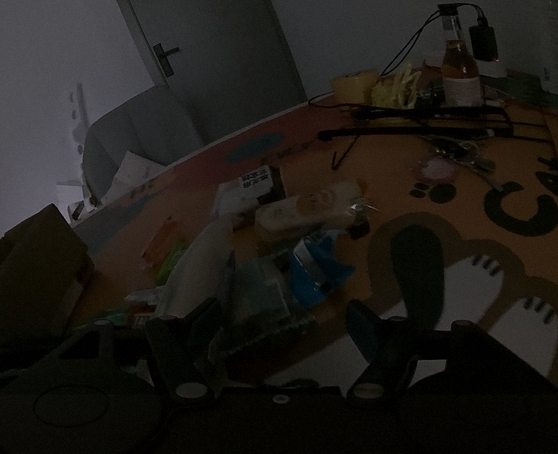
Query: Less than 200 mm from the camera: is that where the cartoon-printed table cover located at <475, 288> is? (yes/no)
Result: yes
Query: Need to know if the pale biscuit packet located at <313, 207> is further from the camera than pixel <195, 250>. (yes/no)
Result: yes
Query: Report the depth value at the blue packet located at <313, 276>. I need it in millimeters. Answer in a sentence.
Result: The z-distance from the camera to the blue packet located at <313, 276> is 177 mm.
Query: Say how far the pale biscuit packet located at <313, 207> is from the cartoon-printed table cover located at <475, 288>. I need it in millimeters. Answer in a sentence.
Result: The segment joining the pale biscuit packet located at <313, 207> and the cartoon-printed table cover located at <475, 288> has a length of 129 mm.
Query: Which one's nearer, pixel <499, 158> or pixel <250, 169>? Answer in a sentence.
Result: Depth-wise, of pixel <499, 158> and pixel <250, 169>, the nearer is pixel <499, 158>.
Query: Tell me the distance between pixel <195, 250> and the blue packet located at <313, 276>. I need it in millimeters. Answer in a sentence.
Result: From pixel <195, 250> to the blue packet located at <313, 276> it is 74 mm.
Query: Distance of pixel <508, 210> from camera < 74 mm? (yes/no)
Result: no
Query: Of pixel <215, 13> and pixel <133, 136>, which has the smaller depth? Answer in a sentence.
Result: Pixel <215, 13> and pixel <133, 136> differ in depth, and the closer of them is pixel <133, 136>.
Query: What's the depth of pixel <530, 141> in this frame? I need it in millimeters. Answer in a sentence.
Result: In this image, the depth of pixel <530, 141> is roughly 225 mm.
